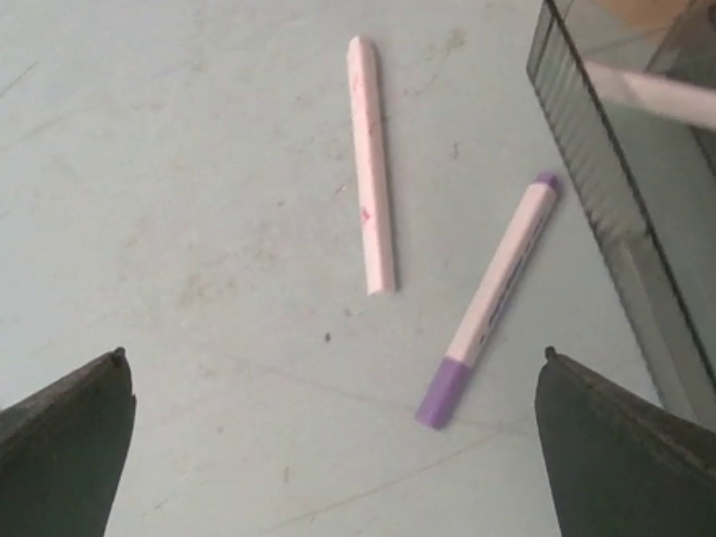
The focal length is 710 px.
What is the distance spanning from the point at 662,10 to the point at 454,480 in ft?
0.656

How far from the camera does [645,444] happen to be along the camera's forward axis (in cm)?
9.7

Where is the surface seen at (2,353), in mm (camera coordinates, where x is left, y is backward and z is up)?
(168, -326, -40)

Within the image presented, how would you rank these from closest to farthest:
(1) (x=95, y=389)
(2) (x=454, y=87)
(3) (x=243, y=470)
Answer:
(1) (x=95, y=389) < (3) (x=243, y=470) < (2) (x=454, y=87)

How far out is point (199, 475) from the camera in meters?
0.306

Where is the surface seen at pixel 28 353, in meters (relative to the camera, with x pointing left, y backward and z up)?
(0.155, -0.325, -0.040)

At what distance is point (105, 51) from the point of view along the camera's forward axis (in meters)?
0.355

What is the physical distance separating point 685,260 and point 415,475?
15.0cm

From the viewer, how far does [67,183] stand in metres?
0.342

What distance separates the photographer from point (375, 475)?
0.300 m

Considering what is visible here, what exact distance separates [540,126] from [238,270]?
0.153 m

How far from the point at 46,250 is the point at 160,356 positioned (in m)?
0.079

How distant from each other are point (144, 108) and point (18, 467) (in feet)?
0.923

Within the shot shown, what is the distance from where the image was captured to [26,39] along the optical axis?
36.1 centimetres

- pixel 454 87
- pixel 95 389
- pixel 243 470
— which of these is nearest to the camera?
pixel 95 389

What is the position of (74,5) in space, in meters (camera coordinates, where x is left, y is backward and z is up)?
(0.147, -0.362, 0.136)

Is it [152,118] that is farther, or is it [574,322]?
[152,118]

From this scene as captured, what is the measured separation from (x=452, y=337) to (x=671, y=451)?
217 millimetres

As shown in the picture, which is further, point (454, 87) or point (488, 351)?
point (454, 87)

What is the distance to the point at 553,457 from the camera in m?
0.135

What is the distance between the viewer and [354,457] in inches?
11.89

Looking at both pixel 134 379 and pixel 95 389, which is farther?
pixel 134 379

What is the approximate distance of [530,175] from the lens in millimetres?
322
